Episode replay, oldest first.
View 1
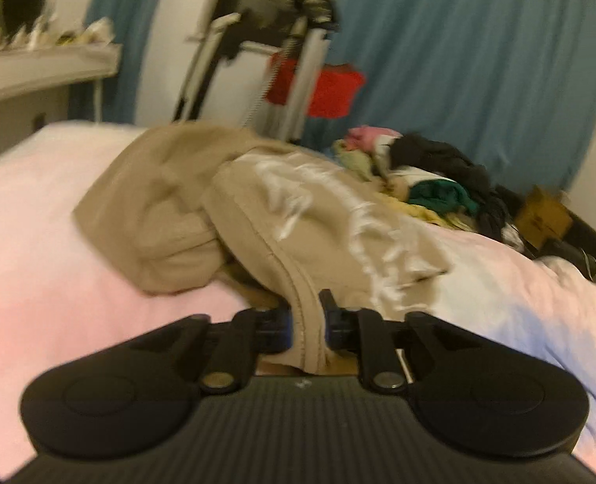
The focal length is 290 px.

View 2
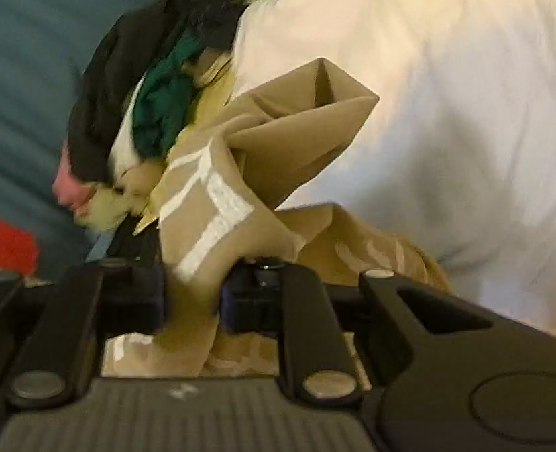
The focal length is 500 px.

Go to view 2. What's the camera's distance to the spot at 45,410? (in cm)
5.5 centimetres
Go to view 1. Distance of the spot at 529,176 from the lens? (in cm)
117.6 centimetres
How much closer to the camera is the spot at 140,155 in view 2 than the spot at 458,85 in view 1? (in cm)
18.8 centimetres
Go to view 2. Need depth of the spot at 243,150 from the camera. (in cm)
14.6 centimetres
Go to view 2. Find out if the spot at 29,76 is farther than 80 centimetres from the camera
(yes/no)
yes
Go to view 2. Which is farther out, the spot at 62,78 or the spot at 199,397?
the spot at 62,78
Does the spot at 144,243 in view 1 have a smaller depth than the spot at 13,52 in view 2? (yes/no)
yes
